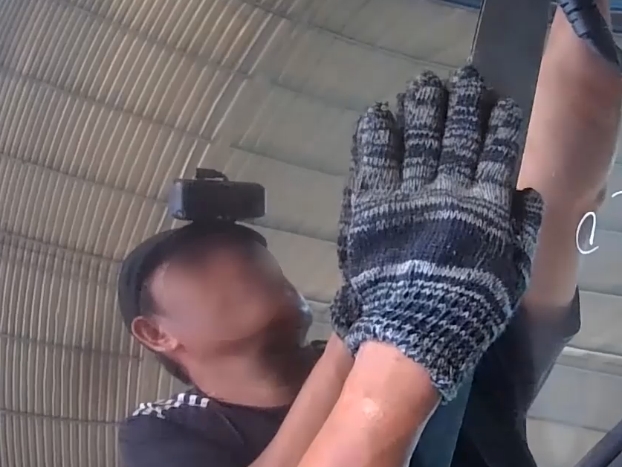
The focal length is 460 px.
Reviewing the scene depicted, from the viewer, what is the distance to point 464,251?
0.242 m

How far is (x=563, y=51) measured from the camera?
44.6 cm

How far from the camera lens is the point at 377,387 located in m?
0.242

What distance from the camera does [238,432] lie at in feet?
2.119

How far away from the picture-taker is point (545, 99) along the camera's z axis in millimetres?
475

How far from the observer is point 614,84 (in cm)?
39.9

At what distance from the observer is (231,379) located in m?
0.876

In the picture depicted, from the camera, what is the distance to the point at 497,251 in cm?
24.4
